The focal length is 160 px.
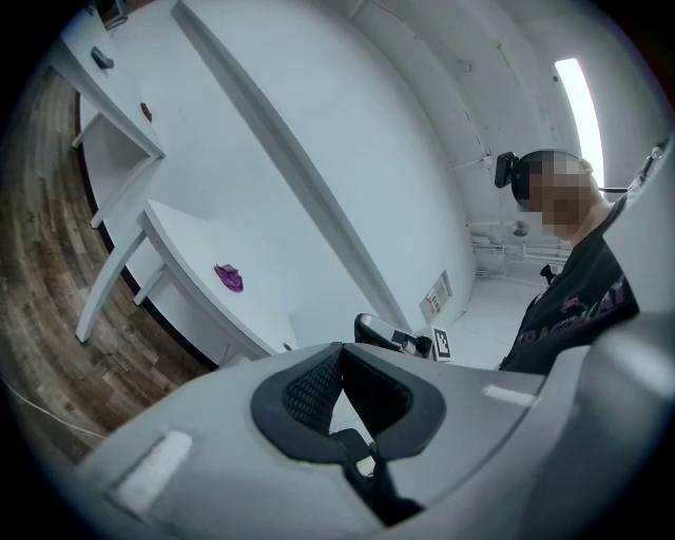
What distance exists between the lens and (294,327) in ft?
3.547

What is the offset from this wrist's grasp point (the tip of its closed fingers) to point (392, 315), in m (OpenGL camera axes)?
(0.507, -0.440, -1.362)

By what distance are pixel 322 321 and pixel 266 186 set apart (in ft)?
3.346

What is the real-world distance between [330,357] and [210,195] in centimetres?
113.4

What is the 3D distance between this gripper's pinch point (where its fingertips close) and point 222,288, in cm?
53.1

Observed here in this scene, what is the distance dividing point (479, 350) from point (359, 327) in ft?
7.076

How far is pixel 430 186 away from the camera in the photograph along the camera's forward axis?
134.0cm

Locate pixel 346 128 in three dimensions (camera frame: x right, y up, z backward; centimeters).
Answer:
(4.7, 96.6, -92.1)

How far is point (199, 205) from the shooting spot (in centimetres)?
74.6

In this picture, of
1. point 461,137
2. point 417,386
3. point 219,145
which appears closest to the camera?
point 417,386

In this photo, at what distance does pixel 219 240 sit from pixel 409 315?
1.587 m

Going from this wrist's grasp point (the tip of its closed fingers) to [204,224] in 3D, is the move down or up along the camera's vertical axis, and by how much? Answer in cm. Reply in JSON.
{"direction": "up", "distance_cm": 27.3}

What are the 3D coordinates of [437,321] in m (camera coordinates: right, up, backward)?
(1.128, -0.651, -1.634)

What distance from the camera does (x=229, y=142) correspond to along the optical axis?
2.476ft

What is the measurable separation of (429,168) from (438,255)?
2.910 feet

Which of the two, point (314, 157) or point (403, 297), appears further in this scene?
point (403, 297)

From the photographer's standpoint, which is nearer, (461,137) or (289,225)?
(289,225)

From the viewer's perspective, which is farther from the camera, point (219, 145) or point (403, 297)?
point (403, 297)

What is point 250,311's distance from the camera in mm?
545

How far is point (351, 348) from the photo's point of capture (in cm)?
9.8

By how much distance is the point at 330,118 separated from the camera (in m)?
0.864

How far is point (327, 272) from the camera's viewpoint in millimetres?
1141

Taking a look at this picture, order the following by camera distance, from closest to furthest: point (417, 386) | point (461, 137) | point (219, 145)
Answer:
point (417, 386) < point (219, 145) < point (461, 137)

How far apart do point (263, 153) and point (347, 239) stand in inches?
33.06

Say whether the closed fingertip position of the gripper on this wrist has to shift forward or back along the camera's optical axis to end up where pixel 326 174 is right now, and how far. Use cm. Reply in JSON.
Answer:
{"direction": "forward", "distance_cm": 80.0}

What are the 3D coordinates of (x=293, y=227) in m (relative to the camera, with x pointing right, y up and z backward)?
(-0.301, 0.249, -1.009)

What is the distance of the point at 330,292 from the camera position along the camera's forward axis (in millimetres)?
1170
